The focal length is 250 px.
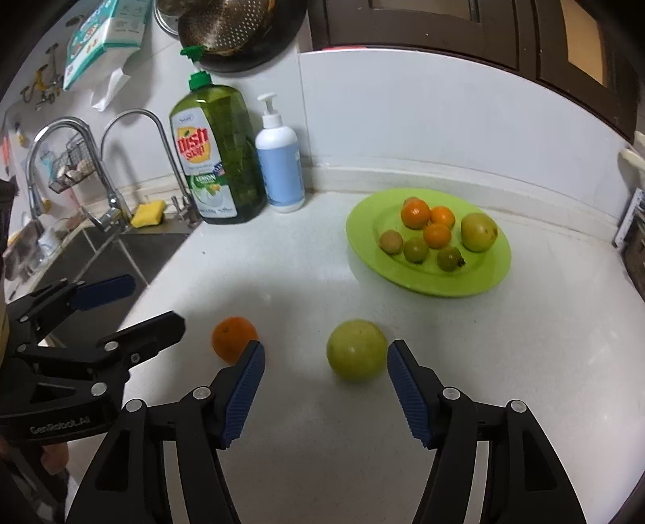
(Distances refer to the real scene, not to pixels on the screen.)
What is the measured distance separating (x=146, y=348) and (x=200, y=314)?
16.8 cm

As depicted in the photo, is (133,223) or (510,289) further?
(133,223)

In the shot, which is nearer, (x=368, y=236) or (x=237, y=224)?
(x=368, y=236)

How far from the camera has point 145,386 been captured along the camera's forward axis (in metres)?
0.190

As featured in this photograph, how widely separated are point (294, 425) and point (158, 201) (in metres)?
0.541

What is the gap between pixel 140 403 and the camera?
0.200 feet

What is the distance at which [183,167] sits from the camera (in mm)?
306

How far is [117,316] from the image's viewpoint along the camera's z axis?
0.266m

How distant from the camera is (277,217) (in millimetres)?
376

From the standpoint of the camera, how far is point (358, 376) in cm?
17.2

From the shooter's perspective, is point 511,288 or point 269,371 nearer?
point 269,371

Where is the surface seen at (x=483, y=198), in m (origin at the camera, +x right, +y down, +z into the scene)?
(0.270, -0.133, 0.350)

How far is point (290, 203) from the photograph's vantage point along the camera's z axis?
0.365 m

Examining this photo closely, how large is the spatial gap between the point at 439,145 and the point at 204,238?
1.317 ft

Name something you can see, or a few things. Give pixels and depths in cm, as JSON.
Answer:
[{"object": "yellow-green round fruit", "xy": [356, 350], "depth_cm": 16.9}, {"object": "orange", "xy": [234, 338], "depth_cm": 19.3}]

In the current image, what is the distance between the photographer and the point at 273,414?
176mm

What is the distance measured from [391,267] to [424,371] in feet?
0.596

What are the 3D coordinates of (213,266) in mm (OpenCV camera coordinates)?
(-149, -14, 308)
